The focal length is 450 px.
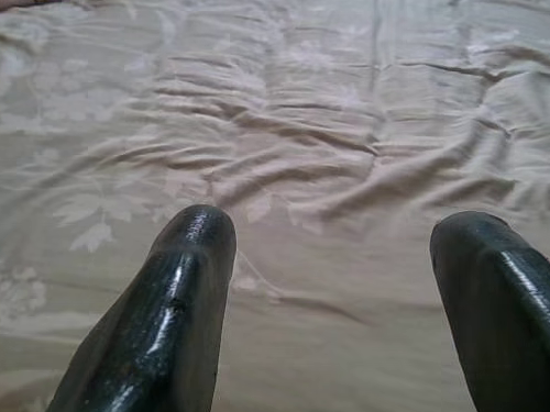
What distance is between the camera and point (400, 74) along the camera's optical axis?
56.8 centimetres

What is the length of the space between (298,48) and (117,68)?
0.782 ft

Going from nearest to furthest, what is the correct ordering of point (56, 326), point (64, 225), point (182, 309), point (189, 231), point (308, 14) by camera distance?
point (182, 309) → point (189, 231) → point (56, 326) → point (64, 225) → point (308, 14)

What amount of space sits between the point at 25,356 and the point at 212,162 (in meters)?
0.219

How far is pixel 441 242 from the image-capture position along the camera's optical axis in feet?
0.315

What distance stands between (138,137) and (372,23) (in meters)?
0.425

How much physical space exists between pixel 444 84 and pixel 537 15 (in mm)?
330

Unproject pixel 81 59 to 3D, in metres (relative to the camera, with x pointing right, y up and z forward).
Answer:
(-0.238, 0.180, 0.553)

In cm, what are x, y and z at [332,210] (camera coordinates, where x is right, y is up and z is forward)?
(5.0, -0.4, 38.5)

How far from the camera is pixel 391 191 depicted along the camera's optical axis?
40.4 cm

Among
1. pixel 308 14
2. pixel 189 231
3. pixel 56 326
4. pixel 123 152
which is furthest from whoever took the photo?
pixel 308 14

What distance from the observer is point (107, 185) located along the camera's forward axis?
0.401m

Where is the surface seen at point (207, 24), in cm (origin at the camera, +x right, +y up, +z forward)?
(-10.0, 26.5, 64.8)

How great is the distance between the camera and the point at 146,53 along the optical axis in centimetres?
58.0

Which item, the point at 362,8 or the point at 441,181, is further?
the point at 362,8

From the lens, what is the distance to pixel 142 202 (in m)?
0.386

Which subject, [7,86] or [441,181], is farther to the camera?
[7,86]

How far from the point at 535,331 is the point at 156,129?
44.5cm

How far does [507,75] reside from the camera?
0.575 m

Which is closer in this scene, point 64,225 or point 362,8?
point 64,225

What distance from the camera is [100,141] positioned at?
1.458 feet

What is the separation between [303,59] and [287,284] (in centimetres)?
36.2

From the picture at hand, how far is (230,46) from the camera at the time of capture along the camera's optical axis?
0.605 metres
